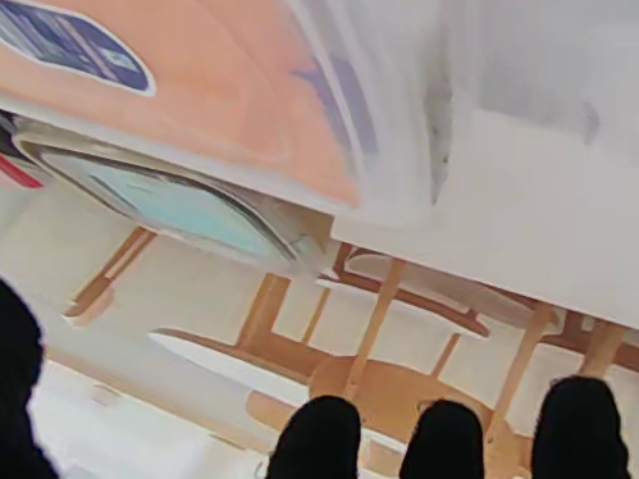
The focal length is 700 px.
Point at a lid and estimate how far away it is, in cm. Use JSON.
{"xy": [219, 217], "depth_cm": 33.7}
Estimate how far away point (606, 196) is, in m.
0.295
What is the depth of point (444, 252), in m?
0.426
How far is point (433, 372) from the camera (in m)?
0.558
